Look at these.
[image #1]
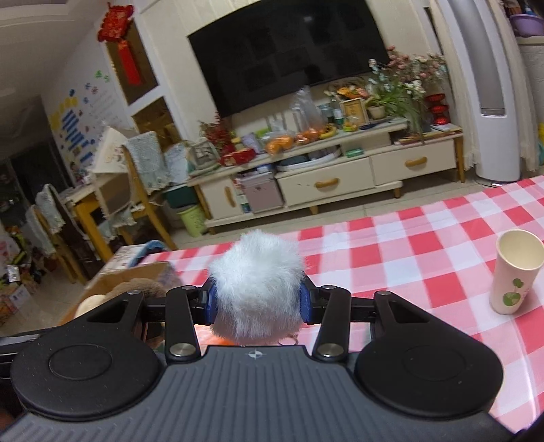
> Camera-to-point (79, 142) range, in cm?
210.5
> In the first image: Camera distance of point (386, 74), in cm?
113.7
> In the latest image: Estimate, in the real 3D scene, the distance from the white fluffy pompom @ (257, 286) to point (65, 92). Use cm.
299.6
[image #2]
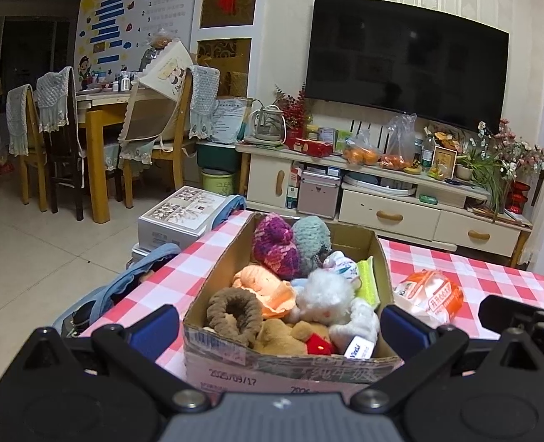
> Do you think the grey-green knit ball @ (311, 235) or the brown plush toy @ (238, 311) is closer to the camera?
brown plush toy
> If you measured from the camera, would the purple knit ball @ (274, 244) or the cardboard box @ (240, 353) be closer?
cardboard box
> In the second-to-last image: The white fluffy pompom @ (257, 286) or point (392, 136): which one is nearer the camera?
white fluffy pompom @ (257, 286)
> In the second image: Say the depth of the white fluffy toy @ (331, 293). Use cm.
31.9
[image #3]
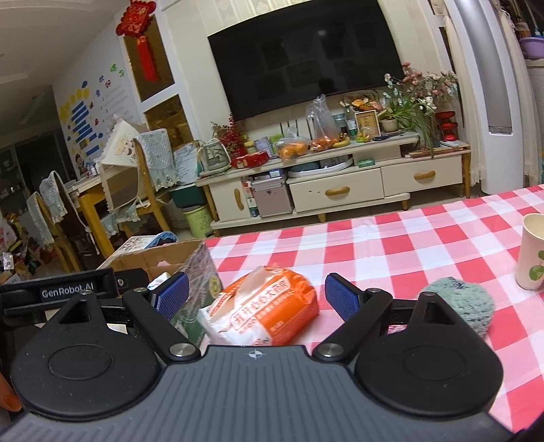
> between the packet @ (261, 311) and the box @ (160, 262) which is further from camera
box
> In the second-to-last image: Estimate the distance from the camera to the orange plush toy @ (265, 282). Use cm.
38.7
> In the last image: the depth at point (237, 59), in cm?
140.0
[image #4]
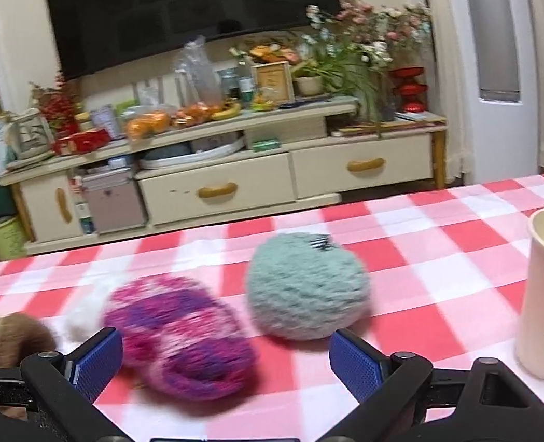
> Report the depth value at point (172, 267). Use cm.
35.3
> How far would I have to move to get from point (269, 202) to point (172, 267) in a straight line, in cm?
96.1
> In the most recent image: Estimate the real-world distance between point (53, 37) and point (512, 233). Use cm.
167.0
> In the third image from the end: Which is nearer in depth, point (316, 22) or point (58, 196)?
point (316, 22)
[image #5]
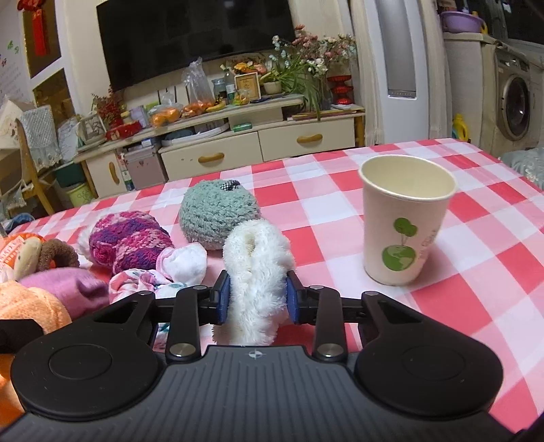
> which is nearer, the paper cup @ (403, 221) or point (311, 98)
paper cup @ (403, 221)
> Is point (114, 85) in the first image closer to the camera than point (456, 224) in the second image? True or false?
False.
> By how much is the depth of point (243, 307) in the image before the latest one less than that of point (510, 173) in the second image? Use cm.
97.6
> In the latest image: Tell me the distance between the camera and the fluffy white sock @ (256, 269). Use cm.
11.7
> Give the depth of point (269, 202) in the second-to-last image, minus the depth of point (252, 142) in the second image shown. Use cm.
-34.5
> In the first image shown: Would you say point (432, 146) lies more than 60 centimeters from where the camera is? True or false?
True.
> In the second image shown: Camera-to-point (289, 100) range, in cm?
169.9
